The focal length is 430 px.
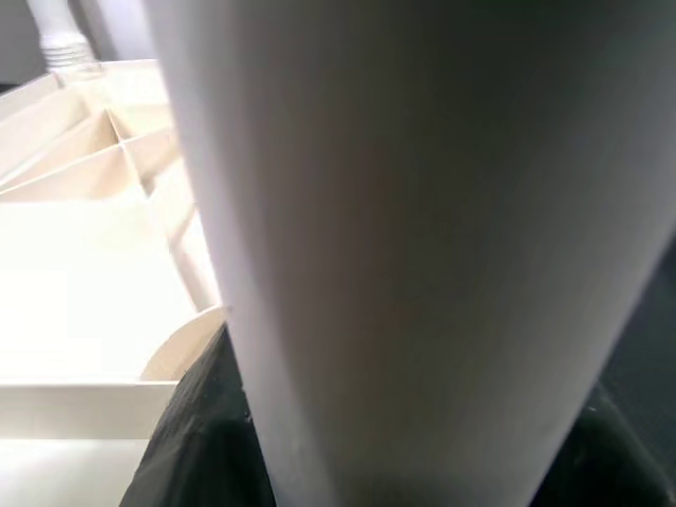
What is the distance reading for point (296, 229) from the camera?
5.0cm

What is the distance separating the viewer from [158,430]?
0.06 metres

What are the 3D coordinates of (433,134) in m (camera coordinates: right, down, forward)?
(0.009, -0.011, 0.042)

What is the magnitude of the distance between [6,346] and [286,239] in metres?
0.23

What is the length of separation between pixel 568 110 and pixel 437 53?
14mm

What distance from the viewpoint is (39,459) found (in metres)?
0.16

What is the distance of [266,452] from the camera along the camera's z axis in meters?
0.06

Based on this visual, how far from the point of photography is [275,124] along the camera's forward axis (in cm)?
4.5

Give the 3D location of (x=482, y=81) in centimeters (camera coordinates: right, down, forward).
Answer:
(1.4, -1.6, 4.0)

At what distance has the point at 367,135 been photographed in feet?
0.14

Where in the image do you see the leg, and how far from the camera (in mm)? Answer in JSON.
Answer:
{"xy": [401, 264], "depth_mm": 49}

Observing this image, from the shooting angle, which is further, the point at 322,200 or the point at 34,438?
the point at 34,438

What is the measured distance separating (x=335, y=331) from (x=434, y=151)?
0.03 meters

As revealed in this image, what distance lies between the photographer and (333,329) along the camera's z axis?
5.5cm

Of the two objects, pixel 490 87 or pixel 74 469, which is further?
pixel 74 469

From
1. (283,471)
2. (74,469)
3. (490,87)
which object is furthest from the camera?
(74,469)

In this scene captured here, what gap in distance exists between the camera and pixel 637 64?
40 millimetres
